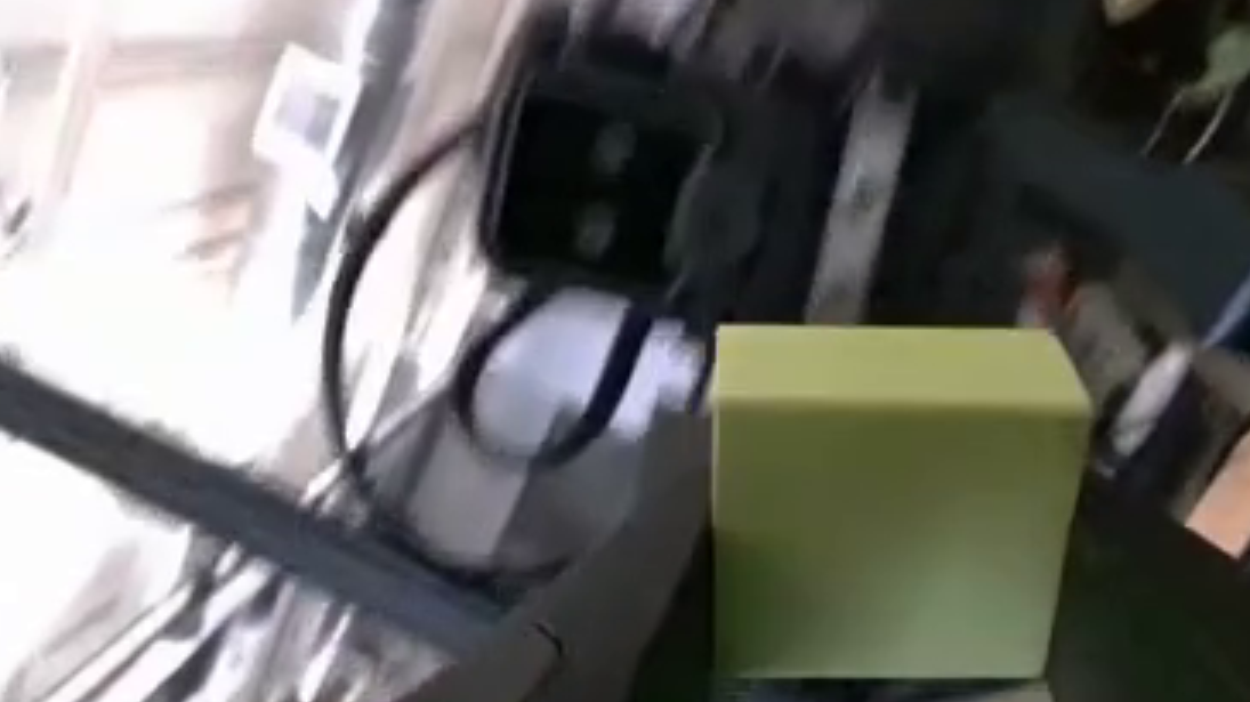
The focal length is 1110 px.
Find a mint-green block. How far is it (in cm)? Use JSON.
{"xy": [902, 436], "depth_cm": 8.6}
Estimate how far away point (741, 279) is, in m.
0.228
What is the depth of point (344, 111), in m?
3.757
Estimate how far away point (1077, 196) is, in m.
0.539
